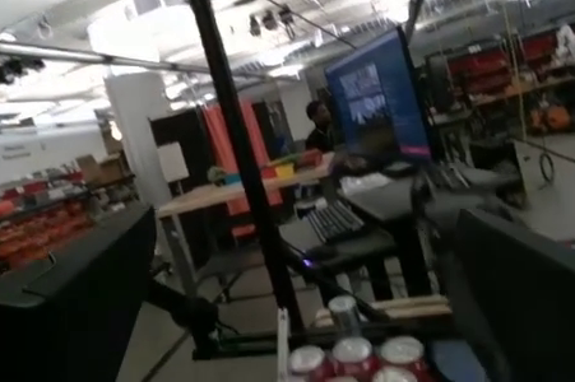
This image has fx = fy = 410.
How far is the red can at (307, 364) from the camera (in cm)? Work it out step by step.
True span ≈ 5.7 cm
Edge pixels: (290, 364), (330, 364)
Span in the image = 330 - 290 = 40 px
Depth = focal length × true span / span in the image = 410 × 5.7 / 40 = 58.4 cm
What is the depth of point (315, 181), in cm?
243.1
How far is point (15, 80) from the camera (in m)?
3.845
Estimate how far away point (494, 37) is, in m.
4.791
